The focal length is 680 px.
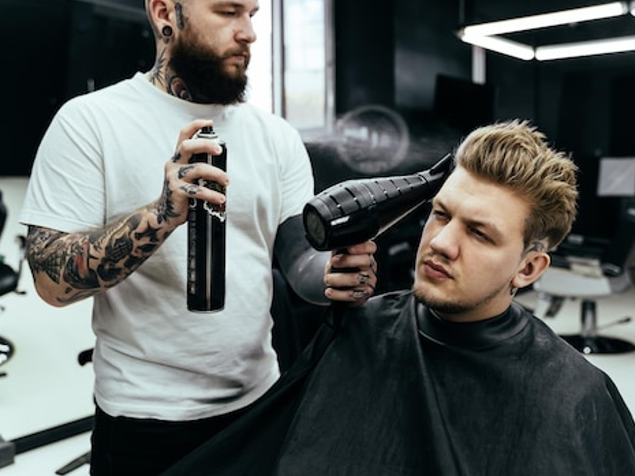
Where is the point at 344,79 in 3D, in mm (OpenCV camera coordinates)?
(260, -1499, 6360)

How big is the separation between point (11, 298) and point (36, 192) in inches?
85.5

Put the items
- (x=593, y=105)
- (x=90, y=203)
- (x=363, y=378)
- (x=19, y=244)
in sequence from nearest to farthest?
(x=90, y=203), (x=363, y=378), (x=19, y=244), (x=593, y=105)

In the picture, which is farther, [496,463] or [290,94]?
[290,94]

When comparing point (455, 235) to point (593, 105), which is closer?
point (455, 235)

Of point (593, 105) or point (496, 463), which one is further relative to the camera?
point (593, 105)

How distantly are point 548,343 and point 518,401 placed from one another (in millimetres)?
122

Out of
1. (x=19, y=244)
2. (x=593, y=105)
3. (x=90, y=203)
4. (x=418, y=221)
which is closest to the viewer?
(x=90, y=203)

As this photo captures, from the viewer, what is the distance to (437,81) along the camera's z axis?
6.43 metres

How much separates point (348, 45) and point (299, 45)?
2246mm

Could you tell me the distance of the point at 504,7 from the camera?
755 cm

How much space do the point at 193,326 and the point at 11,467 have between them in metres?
2.13

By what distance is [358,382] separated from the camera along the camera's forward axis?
1.23 meters

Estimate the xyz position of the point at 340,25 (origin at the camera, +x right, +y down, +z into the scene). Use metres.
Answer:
(0.22, -2.04, 6.44)

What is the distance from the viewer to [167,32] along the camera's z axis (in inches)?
42.8

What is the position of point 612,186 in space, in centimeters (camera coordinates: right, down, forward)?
(284, -50, 634)

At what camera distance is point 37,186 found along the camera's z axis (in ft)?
3.32

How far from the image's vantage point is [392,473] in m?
1.13

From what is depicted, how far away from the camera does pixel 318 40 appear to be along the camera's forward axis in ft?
14.4

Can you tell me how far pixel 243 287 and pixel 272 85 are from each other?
3.11 m

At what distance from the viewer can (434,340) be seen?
1.26 meters

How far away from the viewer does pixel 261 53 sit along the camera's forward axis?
13.2 feet

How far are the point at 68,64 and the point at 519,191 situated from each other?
2.44 metres
